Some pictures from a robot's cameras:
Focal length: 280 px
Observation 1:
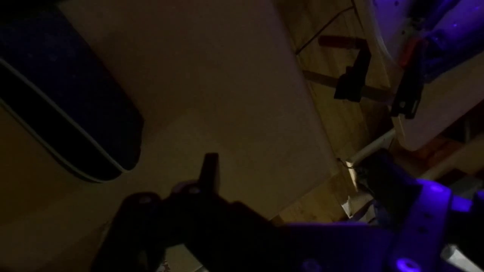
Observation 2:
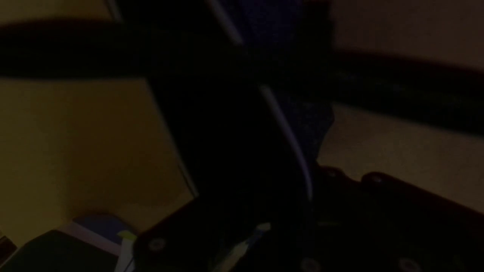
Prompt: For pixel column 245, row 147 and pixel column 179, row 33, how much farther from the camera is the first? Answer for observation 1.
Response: 3.5 inches

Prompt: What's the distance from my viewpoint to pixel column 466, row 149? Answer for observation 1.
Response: 45.1 inches

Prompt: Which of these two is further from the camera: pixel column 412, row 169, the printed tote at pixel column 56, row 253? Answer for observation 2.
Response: The printed tote at pixel column 56, row 253

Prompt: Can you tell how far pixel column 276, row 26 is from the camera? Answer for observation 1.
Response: 14.2 inches

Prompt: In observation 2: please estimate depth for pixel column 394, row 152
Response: 8.4 inches

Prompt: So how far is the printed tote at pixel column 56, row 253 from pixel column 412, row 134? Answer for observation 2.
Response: 13.8 inches

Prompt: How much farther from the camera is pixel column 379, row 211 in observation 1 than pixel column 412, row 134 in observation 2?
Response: 41.5 inches

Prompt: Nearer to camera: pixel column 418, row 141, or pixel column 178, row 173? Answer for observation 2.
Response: Pixel column 418, row 141

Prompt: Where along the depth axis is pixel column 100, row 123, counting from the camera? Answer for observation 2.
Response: 10.8 inches

